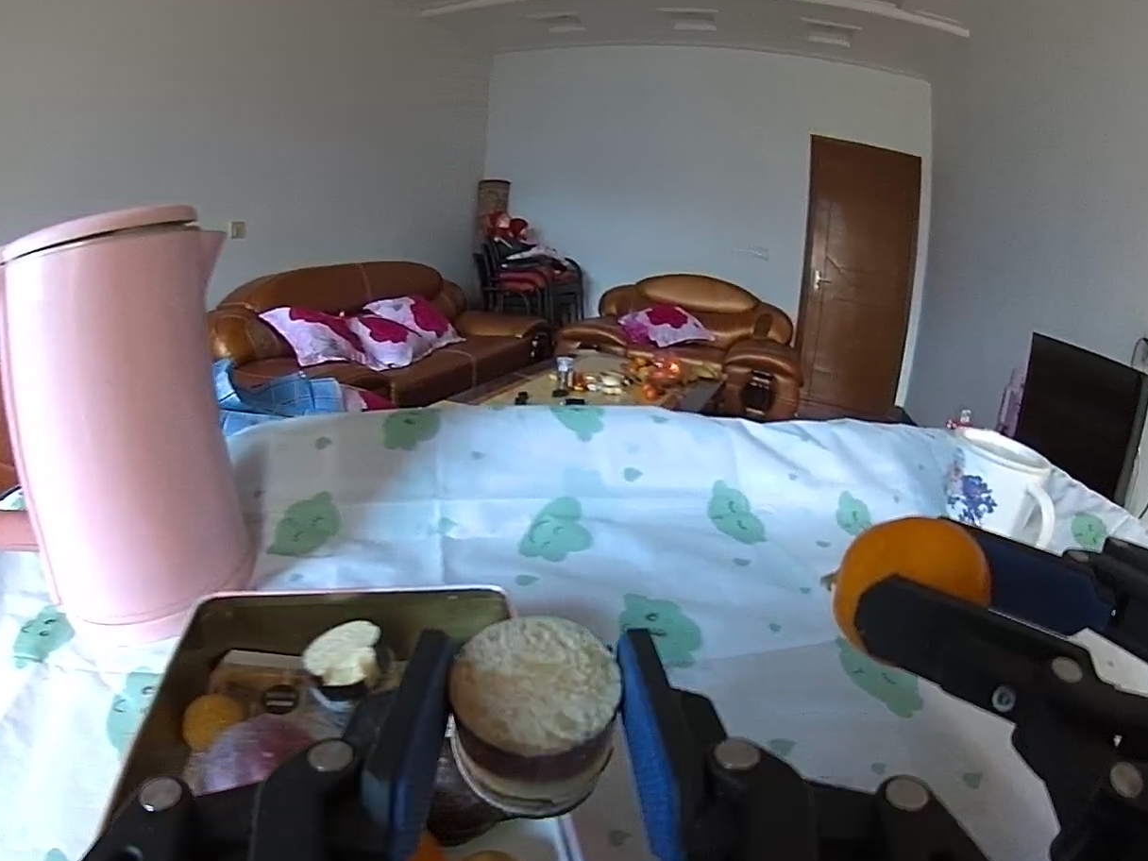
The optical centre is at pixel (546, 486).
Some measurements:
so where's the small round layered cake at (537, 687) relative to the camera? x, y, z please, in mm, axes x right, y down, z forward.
1, 36, 107

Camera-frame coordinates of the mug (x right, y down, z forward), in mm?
373, -17, 352

